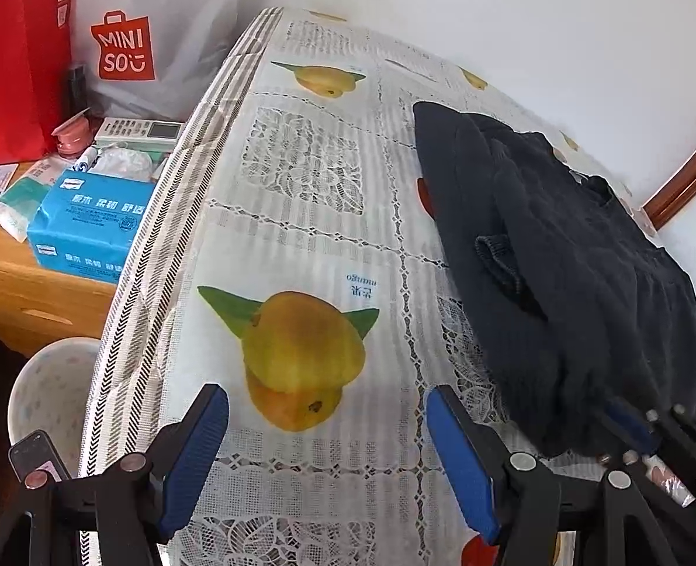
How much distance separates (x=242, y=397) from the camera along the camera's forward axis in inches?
5.07

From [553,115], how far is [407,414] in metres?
0.654

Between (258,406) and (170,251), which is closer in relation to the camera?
(258,406)

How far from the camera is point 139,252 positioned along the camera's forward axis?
0.147m

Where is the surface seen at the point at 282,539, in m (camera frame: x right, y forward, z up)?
(-0.023, 0.105, -0.093)

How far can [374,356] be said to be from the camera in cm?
16.3

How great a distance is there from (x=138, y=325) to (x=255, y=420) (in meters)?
0.062

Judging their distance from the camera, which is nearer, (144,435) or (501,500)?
(501,500)

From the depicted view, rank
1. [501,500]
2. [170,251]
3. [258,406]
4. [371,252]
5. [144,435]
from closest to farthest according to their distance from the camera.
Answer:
[501,500]
[144,435]
[258,406]
[170,251]
[371,252]

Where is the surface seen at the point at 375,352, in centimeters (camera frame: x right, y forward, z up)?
(1.3, 16.4, -3.2)

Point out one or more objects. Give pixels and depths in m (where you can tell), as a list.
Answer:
- ribbed cuff (500, 257): 0.192 m
- white bin (53, 394)
- wooden nightstand (12, 289)
- white Miniso bag (158, 20): 0.286 m
- remote control (141, 131): 0.370 m
- bench (310, 196): 0.203 m

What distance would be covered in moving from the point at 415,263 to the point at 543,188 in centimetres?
20.4

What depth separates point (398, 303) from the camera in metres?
0.186

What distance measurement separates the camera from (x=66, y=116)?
320 millimetres

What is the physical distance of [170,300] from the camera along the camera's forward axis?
0.139m

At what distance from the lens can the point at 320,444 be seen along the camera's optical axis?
0.131 metres

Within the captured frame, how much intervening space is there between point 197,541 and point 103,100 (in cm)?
51.5

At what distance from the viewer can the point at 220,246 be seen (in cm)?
16.1
